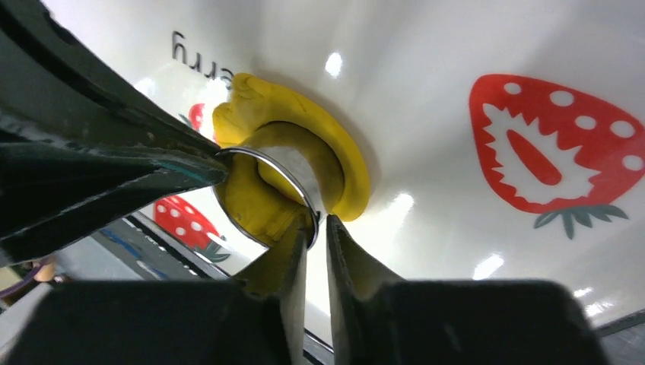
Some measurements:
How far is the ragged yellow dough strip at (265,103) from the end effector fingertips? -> 5.9 centimetres
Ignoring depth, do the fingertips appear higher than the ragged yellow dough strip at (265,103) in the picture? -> no
